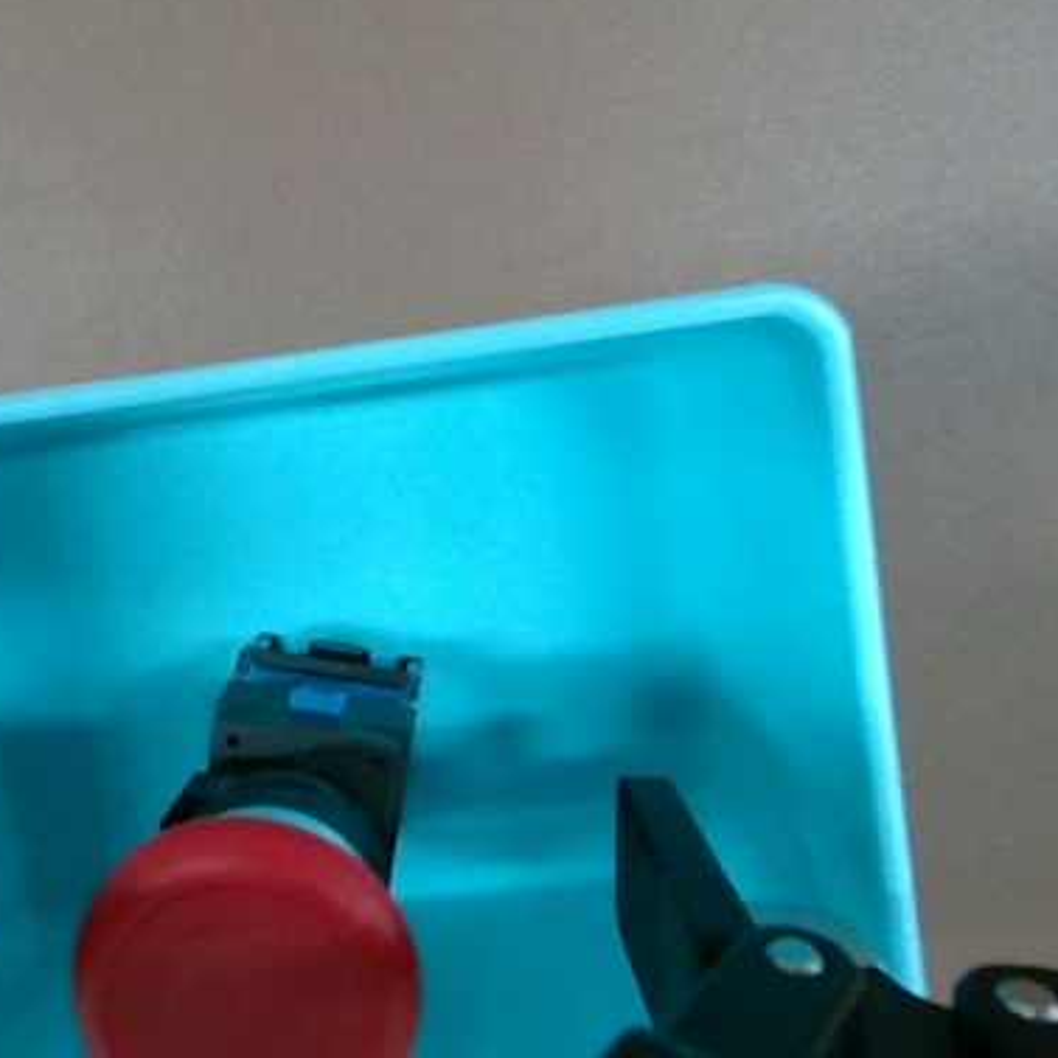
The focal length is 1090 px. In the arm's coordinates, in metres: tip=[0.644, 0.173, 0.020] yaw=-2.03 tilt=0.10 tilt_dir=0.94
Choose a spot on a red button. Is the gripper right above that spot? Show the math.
Red button: at (248, 949)
Spot straight below the gripper: (302, 807)
Gap right in the image ≈ 0.002 m
Gap up in the image ≈ 0.007 m (measured in the arm's xy plane; from this camera angle, the point appears below the landing spot)
Image right, in the arm's axes = (cos(yaw), sin(yaw)) = (cos(-2.03), sin(-2.03)) = (-0.443, -0.896)
Image up, in the arm's axes = (-sin(yaw), cos(yaw)) = (0.896, -0.443)
Move = gap right · image right + gap up · image up = 0.002 · (-0.443, -0.896) + 0.007 · (0.896, -0.443) = (0.005, -0.005) m
New position = tip + move = (0.644, 0.173) + (0.005, -0.005) = (0.649, 0.168) m
Distance to move = √(0.005² + (-0.005)²) = 0.007 m
Lined up (within 0.02 m)? 0.007 < 0.02, so yes
